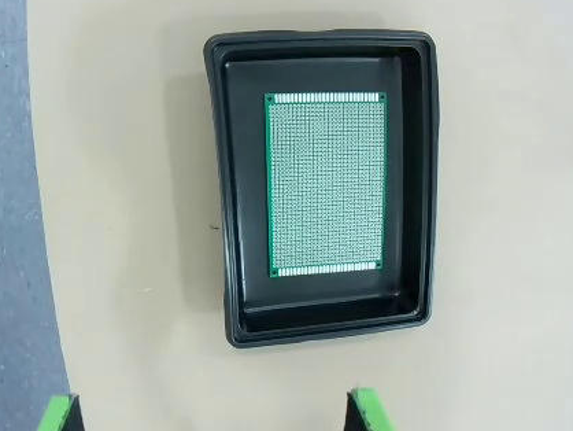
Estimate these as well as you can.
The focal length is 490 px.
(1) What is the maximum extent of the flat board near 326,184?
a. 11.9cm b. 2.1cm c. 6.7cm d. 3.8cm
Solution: a. 11.9cm
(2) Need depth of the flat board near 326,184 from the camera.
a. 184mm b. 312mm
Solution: b. 312mm
